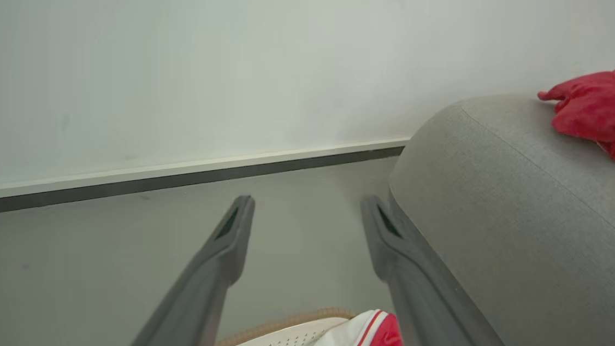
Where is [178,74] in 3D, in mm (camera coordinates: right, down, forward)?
(-226, -174, 465)

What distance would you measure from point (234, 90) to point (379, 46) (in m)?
0.33

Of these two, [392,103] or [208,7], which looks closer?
[208,7]

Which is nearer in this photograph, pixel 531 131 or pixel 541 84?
pixel 531 131

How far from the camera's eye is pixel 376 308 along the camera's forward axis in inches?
19.62

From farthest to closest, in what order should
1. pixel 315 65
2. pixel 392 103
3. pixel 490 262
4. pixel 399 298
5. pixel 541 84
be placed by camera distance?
pixel 541 84 > pixel 392 103 > pixel 315 65 > pixel 490 262 > pixel 399 298

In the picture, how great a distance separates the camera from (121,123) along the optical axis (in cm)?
48.1

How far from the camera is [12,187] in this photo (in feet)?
1.51

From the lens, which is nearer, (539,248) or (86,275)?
(539,248)

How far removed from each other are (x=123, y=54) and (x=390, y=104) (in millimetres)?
597

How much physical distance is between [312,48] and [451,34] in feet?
1.16

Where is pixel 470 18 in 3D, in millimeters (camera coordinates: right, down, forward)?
(379, -359, 625)

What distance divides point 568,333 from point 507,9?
2.295 ft

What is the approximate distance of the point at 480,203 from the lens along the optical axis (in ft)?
1.31

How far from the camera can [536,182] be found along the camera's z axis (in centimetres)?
35.1

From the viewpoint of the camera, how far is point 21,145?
0.43m

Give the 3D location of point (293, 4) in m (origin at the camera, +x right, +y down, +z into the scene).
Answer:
(-0.024, -0.291, 0.464)

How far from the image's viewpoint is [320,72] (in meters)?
0.57

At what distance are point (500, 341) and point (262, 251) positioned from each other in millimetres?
425

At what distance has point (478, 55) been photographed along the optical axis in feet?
2.34

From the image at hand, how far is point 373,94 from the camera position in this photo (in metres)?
0.67

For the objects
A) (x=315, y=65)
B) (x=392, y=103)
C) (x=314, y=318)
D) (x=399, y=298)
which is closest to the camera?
(x=399, y=298)

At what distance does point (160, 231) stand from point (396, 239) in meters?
0.56
